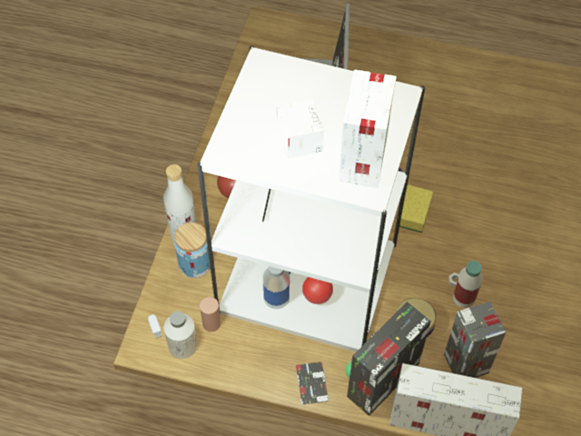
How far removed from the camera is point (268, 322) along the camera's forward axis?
79.40 inches

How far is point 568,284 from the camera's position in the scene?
82.13 inches

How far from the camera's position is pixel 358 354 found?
70.25 inches

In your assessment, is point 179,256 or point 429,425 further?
point 179,256

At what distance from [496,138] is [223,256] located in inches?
27.66

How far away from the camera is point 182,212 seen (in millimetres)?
2033

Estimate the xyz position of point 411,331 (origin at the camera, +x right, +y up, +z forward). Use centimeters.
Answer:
(22.3, -21.0, 181.0)

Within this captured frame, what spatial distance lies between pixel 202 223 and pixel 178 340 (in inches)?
13.22

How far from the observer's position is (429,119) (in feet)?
7.633

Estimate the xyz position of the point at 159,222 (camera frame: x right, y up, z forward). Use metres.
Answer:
(-0.412, -0.013, 3.085)

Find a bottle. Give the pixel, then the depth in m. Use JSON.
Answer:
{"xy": [178, 201], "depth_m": 2.009}

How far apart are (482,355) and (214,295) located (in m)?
0.538

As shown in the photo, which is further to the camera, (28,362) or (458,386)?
(28,362)

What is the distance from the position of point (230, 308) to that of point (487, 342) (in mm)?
535

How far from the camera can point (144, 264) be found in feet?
9.845

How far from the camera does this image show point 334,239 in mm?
1827

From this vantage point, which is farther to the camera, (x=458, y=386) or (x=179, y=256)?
(x=179, y=256)

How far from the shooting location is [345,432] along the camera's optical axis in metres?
2.714
